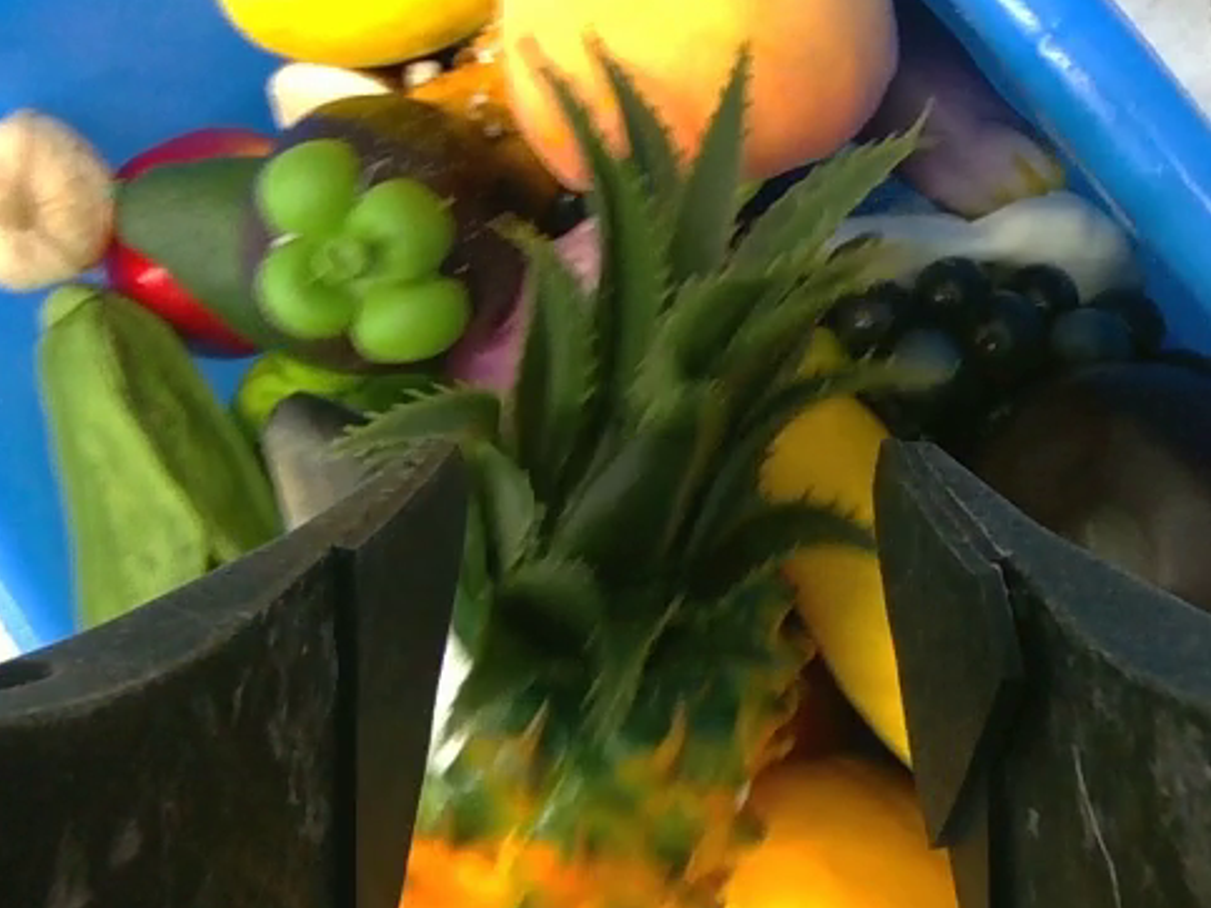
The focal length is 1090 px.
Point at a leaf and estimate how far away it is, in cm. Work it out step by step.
Position in the image: (710, 199)
Endpoints: (686, 279), (751, 71)
Size in the image = √((751 - 686)² + (279 - 71)²) = 218 px
Actual size ≈ 3.6 cm
Distance = focal length · actual size / size in the image = 1090 · 3.6 / 218 = 18.0 cm
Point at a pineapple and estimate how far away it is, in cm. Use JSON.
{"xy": [630, 633], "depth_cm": 17.0}
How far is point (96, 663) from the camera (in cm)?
7.5
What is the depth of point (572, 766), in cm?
16.9
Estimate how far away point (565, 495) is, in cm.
16.9
